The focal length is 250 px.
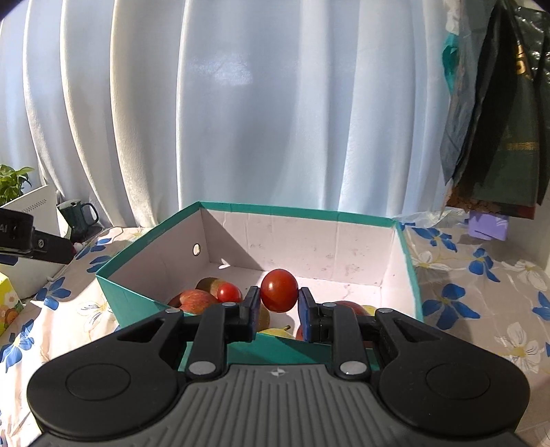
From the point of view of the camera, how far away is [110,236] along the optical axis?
1.675 ft

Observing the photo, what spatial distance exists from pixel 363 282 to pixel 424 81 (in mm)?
421

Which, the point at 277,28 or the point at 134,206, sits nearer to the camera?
the point at 277,28

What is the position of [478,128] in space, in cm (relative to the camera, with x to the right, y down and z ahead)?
(27.0, -13.9, 24.5)

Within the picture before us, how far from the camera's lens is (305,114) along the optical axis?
455 mm

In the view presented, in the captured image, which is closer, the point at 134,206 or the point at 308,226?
the point at 308,226

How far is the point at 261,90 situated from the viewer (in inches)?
16.91

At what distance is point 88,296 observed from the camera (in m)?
0.32

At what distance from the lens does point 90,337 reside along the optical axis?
0.25m

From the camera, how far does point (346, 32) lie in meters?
0.37

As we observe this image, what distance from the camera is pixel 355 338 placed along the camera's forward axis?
6.9 cm

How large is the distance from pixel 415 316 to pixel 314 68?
1.457ft

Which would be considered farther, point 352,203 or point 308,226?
point 352,203

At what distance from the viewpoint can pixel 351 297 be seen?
32.9 cm

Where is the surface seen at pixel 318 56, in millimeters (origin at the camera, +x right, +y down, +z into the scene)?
(76, -328, 396)

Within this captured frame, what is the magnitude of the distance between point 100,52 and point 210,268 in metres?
0.53

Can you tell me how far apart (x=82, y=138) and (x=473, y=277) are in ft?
2.68

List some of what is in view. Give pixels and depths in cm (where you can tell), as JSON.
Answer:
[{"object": "pear", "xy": [275, 332]}, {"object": "cherry tomato", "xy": [278, 291], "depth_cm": 13.3}, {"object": "small tomato", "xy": [229, 292], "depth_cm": 27.3}, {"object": "apple", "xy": [194, 300], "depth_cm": 24.7}, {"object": "kiwi", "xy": [208, 283], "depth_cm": 30.8}, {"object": "teal box", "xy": [302, 213], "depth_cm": 33.3}]
